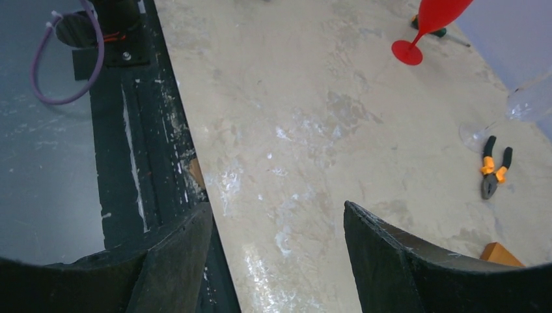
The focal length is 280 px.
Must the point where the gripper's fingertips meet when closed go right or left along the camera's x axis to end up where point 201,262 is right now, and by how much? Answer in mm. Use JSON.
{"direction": "left", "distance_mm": 34}

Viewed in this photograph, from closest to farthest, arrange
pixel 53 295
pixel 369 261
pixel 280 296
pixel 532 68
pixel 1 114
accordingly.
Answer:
pixel 53 295 < pixel 369 261 < pixel 280 296 < pixel 1 114 < pixel 532 68

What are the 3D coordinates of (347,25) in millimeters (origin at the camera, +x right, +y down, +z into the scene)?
(150, -302, 631)

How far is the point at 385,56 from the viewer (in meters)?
0.61

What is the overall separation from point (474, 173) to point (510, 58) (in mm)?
326

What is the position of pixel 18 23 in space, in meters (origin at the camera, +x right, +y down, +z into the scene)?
(-0.445, -0.232, 0.474)

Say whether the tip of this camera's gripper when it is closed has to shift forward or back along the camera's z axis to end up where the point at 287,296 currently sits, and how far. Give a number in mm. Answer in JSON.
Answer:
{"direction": "forward", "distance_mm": 221}

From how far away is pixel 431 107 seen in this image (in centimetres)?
56.8

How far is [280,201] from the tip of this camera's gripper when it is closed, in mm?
279

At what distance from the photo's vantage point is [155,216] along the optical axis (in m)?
0.38

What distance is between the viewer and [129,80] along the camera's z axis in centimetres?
46.8

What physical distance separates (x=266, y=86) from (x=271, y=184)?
0.621 feet

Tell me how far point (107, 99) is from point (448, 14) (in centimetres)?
60.3

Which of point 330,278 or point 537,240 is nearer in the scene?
point 330,278

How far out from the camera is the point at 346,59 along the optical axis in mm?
584

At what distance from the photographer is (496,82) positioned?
644 millimetres

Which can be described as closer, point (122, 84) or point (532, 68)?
point (122, 84)

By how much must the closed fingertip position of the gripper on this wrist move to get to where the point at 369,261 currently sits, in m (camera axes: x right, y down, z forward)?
(0.035, 0.012, -0.042)

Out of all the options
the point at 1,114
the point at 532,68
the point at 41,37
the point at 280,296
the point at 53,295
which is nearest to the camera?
the point at 53,295

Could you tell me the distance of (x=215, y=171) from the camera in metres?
0.42

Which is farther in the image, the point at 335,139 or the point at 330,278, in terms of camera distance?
the point at 335,139

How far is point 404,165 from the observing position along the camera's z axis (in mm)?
493

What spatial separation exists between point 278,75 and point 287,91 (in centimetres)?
4.0

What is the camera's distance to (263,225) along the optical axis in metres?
0.40

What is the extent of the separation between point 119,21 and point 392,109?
513 mm

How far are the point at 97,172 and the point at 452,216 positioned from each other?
554 millimetres

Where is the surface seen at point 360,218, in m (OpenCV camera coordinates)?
(0.033, 0.024, 0.118)
